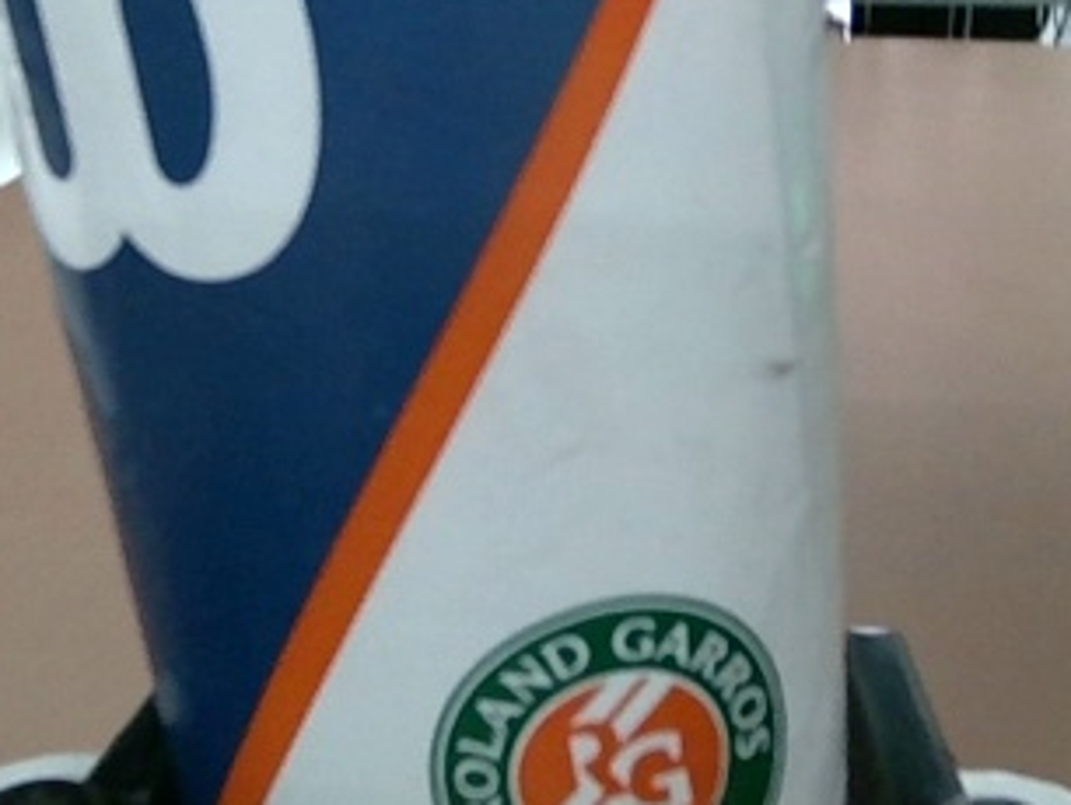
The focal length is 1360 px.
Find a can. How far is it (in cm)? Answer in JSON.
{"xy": [418, 173], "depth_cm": 9.3}
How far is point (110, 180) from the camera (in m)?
0.097
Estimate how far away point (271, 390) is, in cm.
9.8
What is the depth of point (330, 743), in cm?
10.7
